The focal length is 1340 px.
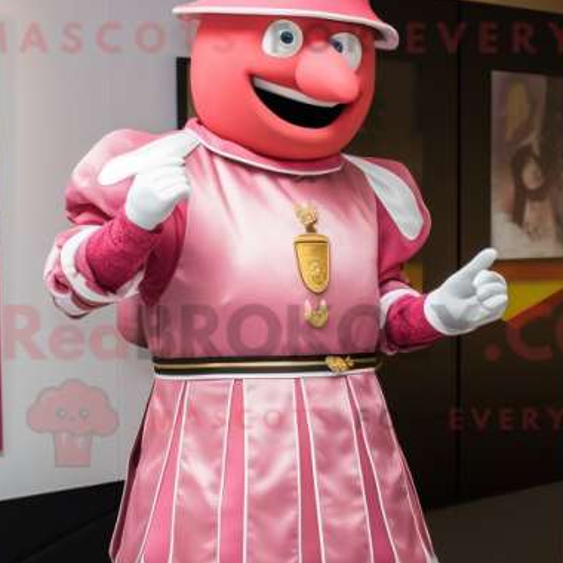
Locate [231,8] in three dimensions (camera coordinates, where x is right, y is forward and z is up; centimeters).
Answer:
(-9, 237, 48)

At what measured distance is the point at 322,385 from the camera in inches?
94.5

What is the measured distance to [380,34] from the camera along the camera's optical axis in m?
2.57

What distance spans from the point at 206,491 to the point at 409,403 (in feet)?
11.1

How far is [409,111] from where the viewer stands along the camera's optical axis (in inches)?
222

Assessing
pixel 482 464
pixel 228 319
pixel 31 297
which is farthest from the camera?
pixel 482 464

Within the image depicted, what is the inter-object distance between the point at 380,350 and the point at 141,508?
577 millimetres

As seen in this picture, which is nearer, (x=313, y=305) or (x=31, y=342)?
(x=313, y=305)

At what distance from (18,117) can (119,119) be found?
1.19 ft

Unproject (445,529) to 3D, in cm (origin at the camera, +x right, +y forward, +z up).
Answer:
(66, 531, -99)

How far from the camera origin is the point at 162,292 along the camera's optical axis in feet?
8.03

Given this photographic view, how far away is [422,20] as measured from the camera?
557cm

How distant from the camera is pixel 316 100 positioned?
95.0 inches

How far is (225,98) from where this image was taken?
243 cm

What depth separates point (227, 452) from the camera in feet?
7.69

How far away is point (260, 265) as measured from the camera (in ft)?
7.78

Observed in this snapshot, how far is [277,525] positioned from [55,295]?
576mm

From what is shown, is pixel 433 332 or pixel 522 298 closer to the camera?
pixel 433 332

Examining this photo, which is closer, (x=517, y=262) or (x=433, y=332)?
(x=433, y=332)

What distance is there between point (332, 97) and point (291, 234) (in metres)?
0.25

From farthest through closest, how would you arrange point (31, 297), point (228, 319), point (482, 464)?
point (482, 464) > point (31, 297) > point (228, 319)

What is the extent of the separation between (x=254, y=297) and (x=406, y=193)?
49 cm

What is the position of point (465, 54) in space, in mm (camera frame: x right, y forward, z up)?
(796, 5832, 979)
